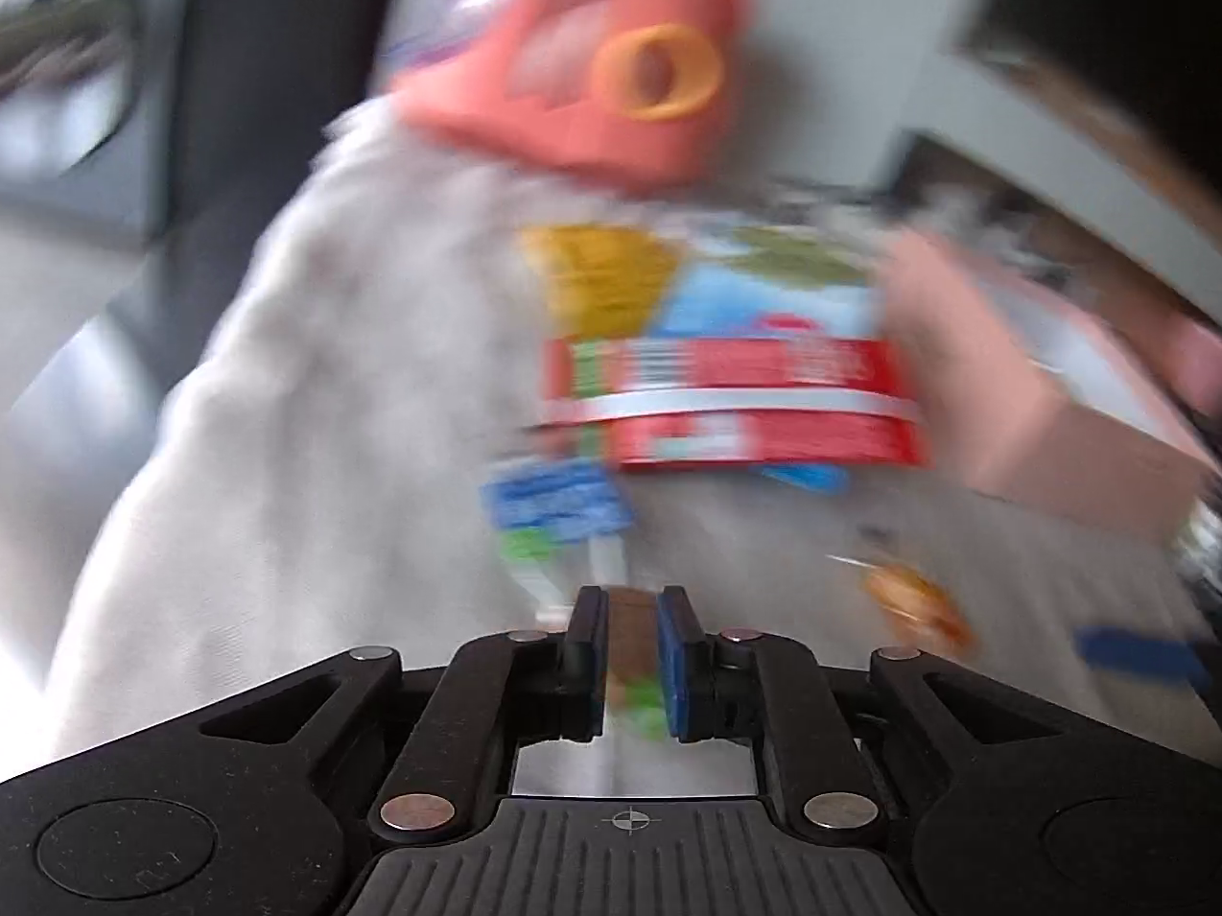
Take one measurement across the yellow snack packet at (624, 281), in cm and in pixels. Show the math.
True span ≈ 5.9 cm
Opposite edges: (544, 281), (669, 281)
Span in the image = 669 - 544 = 125 px
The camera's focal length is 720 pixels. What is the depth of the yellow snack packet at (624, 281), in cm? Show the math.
Depth = focal length · true span / span in the image = 720 · 5.9 / 125 = 34.0 cm
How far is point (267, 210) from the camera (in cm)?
111.9
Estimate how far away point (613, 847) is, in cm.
5.6
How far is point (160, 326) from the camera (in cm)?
101.9
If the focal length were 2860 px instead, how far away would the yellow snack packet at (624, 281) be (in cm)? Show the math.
Depth = focal length · true span / span in the image = 2860 · 5.9 / 125 = 135.0 cm
